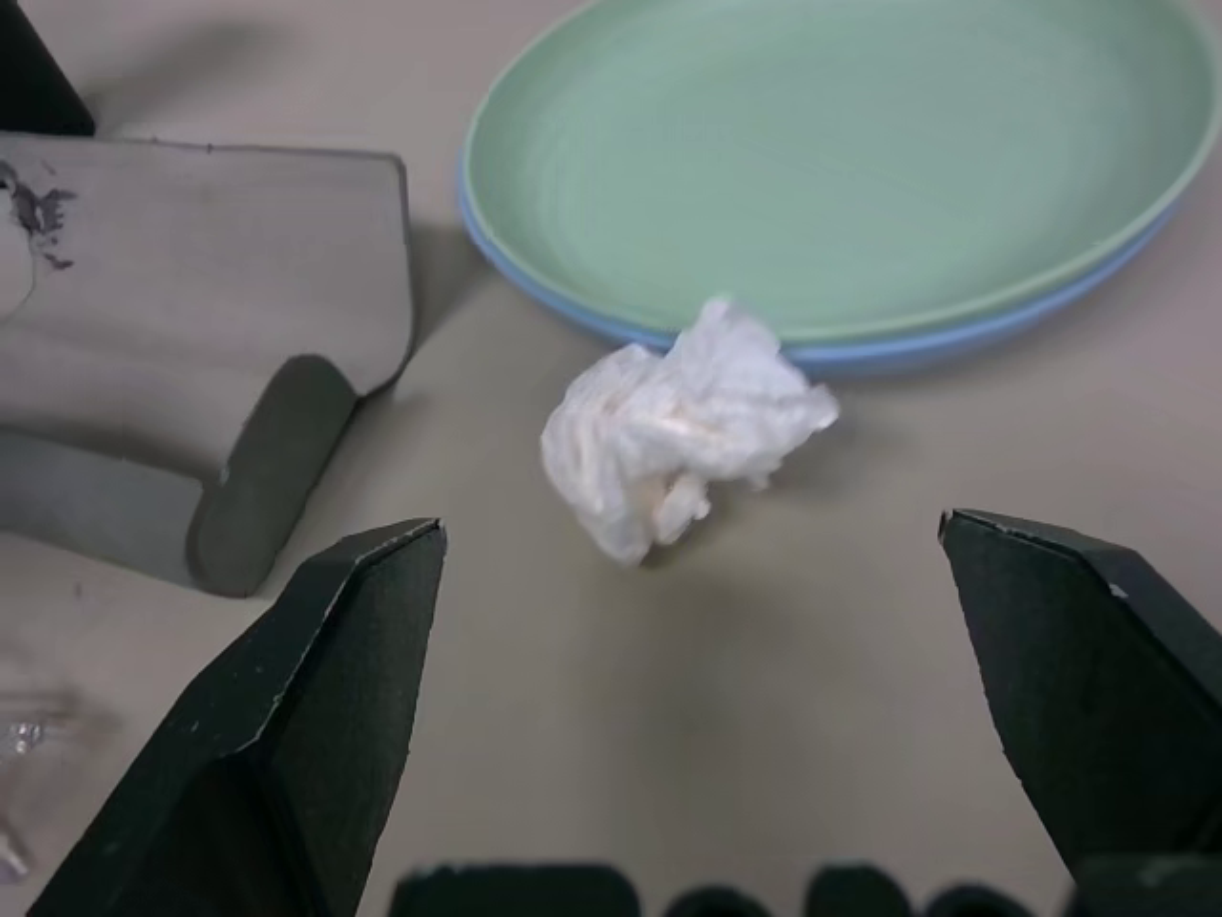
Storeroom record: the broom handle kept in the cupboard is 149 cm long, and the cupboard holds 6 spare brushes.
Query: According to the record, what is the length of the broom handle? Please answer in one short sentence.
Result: The broom handle is 149 cm long.
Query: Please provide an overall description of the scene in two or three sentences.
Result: A crumpled white tissue rests on a plain, pale surface between the two dark jaws of a gripper. Behind it, a green plate is stacked on a blue one, and a grey object with a flat panel and a raised, rounded edge lies to the left. Some small clear items are partly visible at the lower left.
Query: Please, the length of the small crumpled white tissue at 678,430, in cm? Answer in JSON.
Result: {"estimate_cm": 5.1}
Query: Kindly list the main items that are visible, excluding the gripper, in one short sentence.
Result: The main items are a crumpled white tissue, a green plate, a blue plate and a grey object with a flat panel.
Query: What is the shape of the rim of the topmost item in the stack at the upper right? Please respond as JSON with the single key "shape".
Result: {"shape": "round"}
